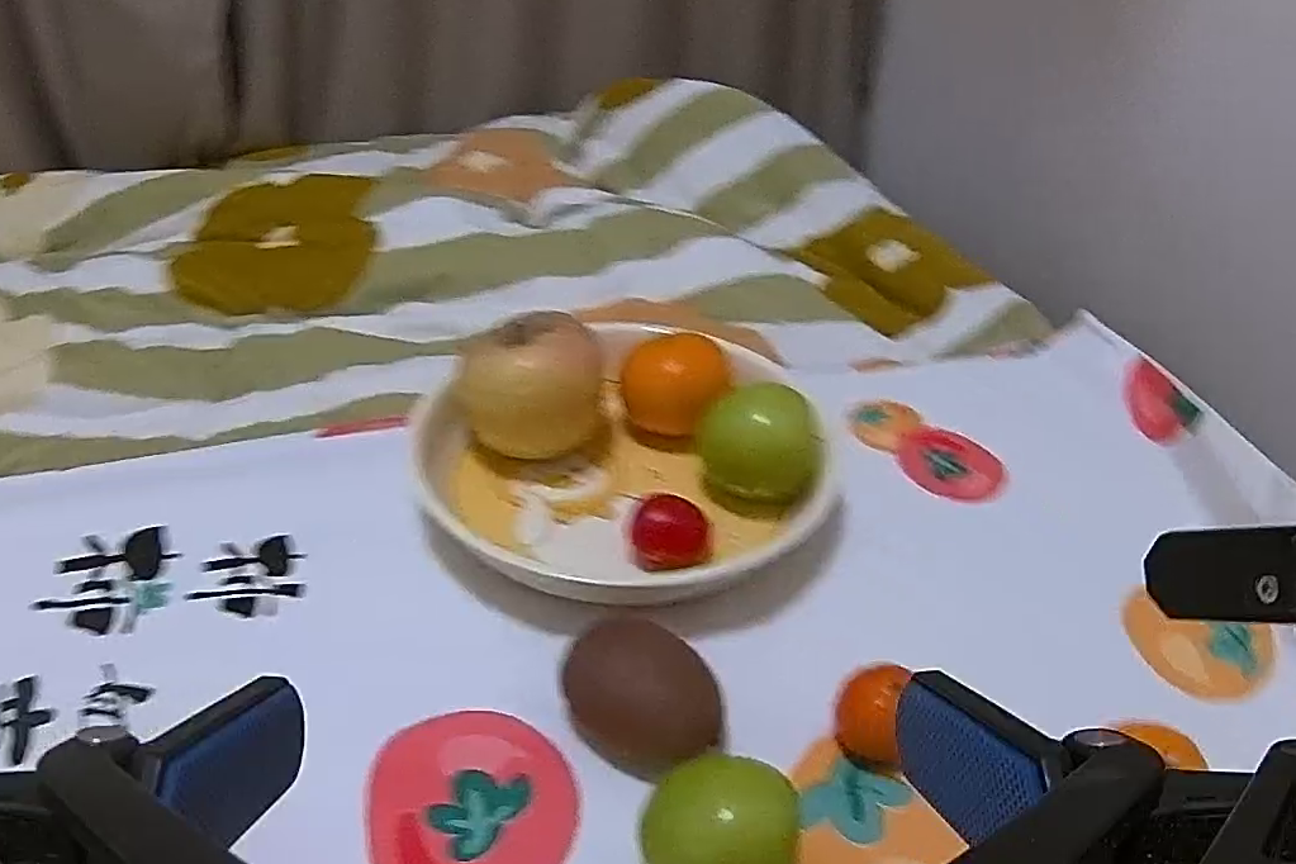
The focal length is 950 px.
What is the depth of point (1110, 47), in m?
0.942
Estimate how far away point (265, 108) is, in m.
1.253
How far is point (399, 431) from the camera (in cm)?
49.1
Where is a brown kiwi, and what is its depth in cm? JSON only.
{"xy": [641, 706], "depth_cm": 31.8}
